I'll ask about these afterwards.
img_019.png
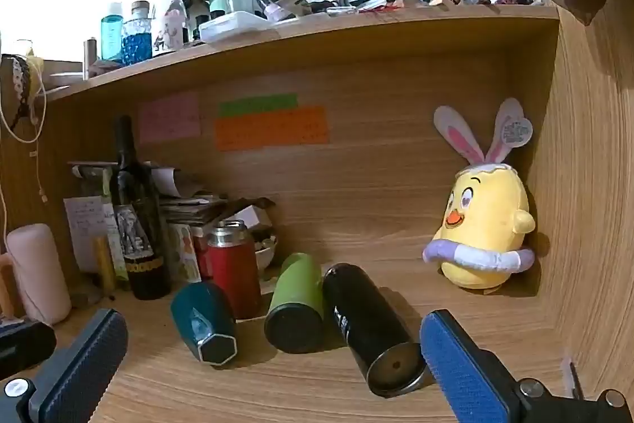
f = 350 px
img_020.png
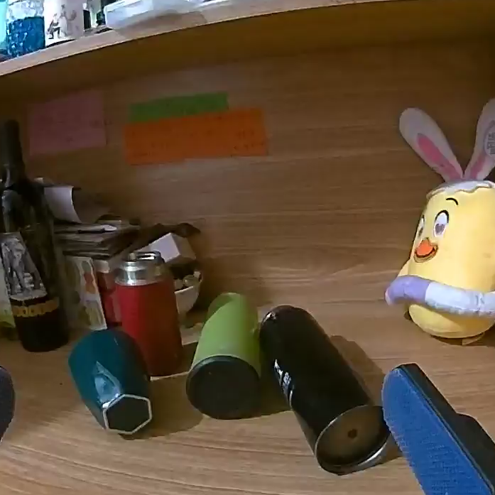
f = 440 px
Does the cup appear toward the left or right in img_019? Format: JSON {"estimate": "left"}
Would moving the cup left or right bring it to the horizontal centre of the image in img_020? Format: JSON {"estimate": "right"}
